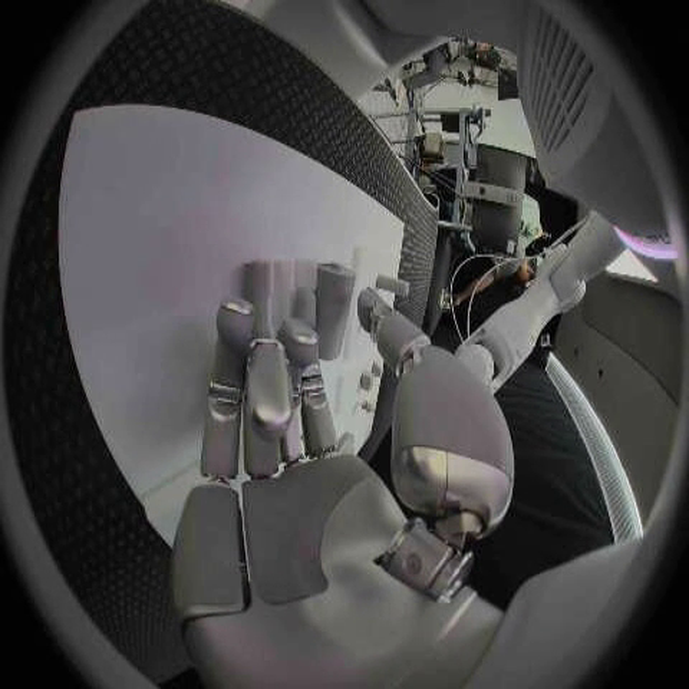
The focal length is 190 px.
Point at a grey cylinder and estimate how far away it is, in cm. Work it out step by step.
Pixel: (333, 283)
Endpoints: (316, 310), (348, 312)
Span in the image = √((348 − 316)² + (312 − 310)²) = 32 px
Real span ≈ 2.5 cm
Depth = focal length × real span / span in the image = 190 × 2.5 / 32 = 14.8 cm
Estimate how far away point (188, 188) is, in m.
0.07
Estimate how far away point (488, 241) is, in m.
0.91
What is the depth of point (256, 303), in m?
0.12
